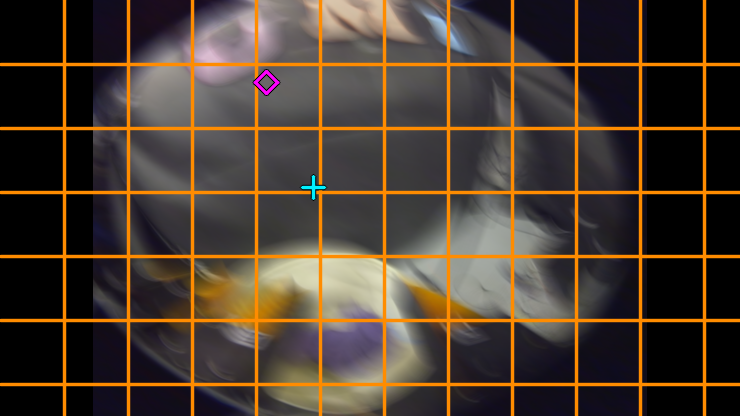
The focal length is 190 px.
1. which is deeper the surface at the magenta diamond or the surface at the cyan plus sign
the surface at the cyan plus sign
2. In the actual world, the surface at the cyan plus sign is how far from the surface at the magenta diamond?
36.9 cm
